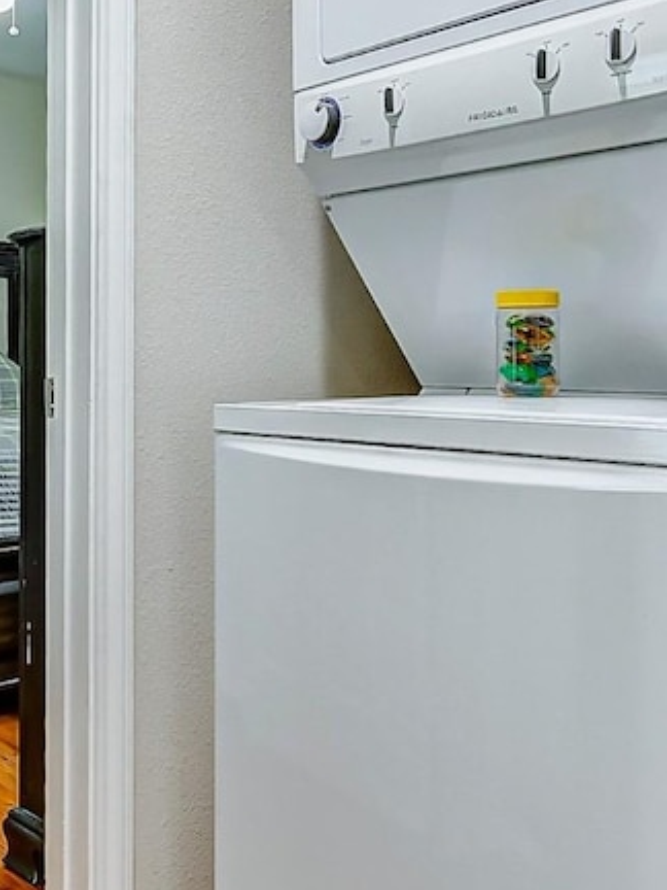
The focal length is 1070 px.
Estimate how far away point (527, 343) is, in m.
1.267
